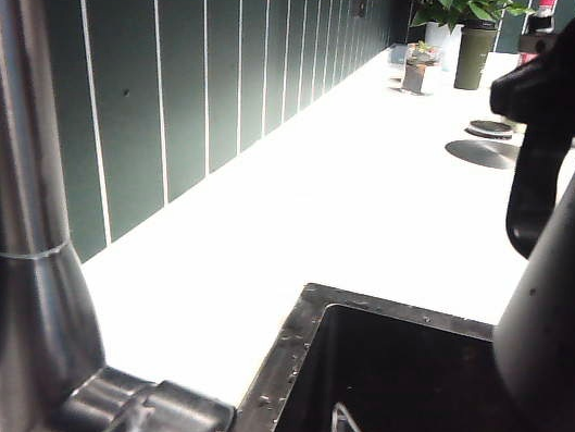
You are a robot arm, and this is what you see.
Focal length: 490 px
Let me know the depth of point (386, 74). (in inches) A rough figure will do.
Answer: Its depth is about 58 inches.
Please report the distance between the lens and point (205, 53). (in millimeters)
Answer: The camera is 433 millimeters from point (205, 53).
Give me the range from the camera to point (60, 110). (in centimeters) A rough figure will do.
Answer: Roughly 28 centimeters from the viewpoint.
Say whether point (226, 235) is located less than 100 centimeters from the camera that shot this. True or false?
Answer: True.
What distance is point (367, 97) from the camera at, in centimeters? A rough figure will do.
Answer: Roughly 119 centimeters.
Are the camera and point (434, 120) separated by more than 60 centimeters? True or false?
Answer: True.
